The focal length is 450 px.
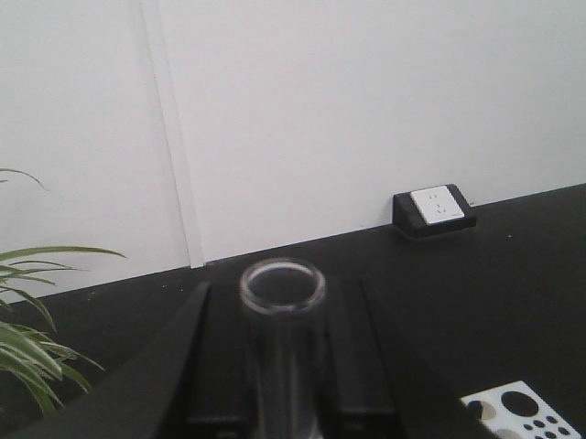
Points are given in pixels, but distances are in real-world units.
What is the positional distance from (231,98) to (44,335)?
1.579ft

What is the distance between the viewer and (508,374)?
0.574 m

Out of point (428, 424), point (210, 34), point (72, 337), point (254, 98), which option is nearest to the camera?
point (428, 424)

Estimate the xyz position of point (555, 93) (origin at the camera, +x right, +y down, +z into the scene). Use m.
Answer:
(0.601, -0.238, 1.009)

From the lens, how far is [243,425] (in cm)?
7.3

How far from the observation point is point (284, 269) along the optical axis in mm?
97

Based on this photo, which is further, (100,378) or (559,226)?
(559,226)

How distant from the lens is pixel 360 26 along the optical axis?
0.837 m

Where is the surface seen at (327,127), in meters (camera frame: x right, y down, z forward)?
(0.086, -0.144, 0.885)

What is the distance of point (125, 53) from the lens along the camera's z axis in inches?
29.19

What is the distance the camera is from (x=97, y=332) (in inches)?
28.57

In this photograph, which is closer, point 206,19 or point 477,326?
point 477,326

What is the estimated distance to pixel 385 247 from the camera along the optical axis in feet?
2.968

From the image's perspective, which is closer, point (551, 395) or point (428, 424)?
point (428, 424)

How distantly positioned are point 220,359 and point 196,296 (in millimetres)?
25

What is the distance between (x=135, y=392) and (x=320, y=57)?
82.3 centimetres

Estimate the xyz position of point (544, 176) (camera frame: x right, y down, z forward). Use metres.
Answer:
(0.618, -0.057, 1.081)

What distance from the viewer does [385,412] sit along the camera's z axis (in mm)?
71

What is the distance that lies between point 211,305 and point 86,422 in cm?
4.0

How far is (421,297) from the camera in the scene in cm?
73.8

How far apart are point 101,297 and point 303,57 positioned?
569 millimetres

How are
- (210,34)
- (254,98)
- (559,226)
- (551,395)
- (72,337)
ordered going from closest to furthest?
(551,395)
(72,337)
(210,34)
(254,98)
(559,226)

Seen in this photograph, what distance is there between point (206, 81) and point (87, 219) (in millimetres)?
326
